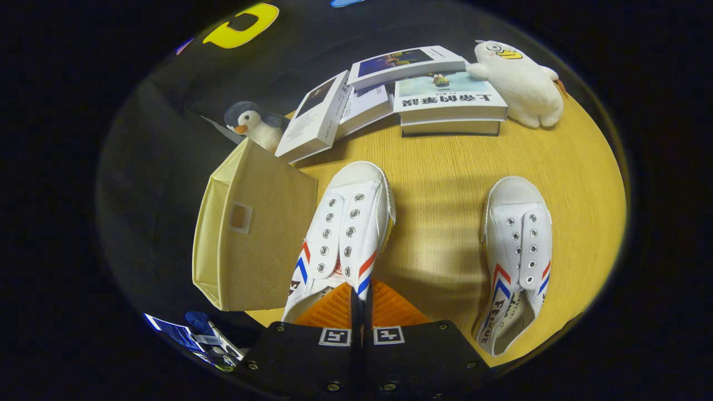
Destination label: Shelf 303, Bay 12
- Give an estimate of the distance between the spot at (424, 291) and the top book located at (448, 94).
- 0.318 metres.
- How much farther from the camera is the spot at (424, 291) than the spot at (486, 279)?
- 0.036 metres.
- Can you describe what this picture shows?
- A gripper reaches toward one of two white sneakers on a wooden surface, with a beige box, some books and two plush bird toys around them.
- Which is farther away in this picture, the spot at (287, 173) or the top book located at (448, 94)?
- The spot at (287, 173).
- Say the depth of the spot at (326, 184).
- 0.350 metres.
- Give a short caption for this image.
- Gripper at a pair of white sneakers
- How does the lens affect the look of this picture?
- It is a wide fisheye view, with curved edges and black corners.
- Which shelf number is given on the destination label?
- Shelf 303
